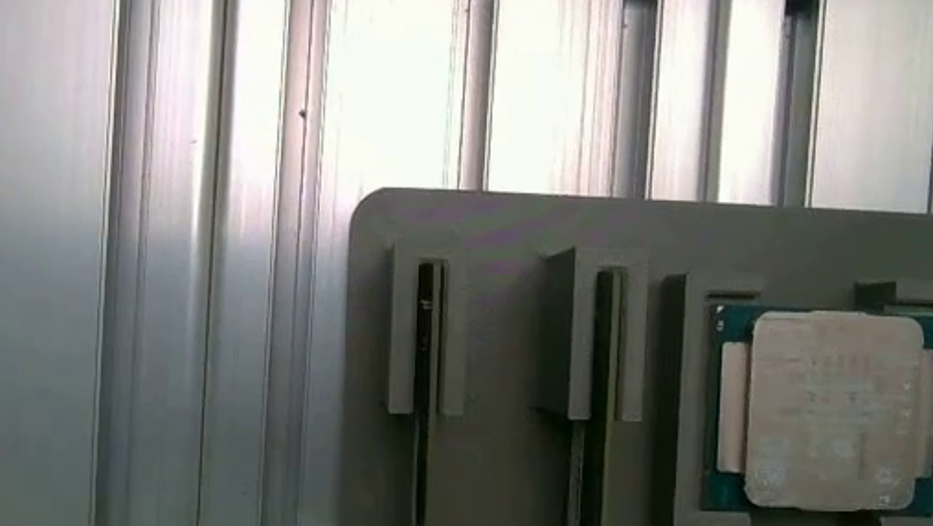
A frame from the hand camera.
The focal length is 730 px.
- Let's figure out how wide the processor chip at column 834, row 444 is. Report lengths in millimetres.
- 38 mm
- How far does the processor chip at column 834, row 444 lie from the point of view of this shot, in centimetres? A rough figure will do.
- 16 cm
